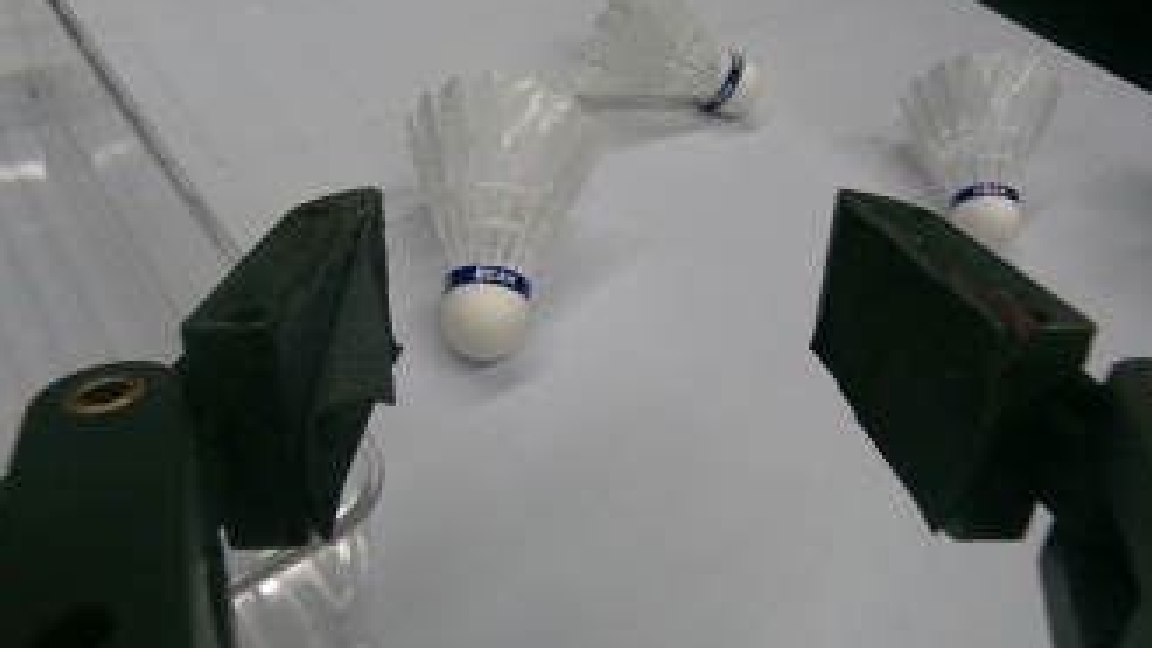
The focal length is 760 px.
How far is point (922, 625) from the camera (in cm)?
19.5
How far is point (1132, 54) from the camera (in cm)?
50.6
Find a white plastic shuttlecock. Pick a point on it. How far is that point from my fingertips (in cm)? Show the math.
Where the fingertips would meet: pixel (602, 262), depth ~ 10.8 cm
White plastic shuttlecock: pixel (978, 106), depth ~ 31.1 cm
Forward = object depth - fingertip depth = 31.1 - 10.8 = 20.3 cm
Right of the fingertips ~ 16.4 cm
Down from the fingertips ~ -7.3 cm
Total distance = sqrt(forward**2 + right**2 + down**2) = sqrt(20.3**2 + 16.4**2 + (-7.3)**2) = 27.1 cm
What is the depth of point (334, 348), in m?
0.089
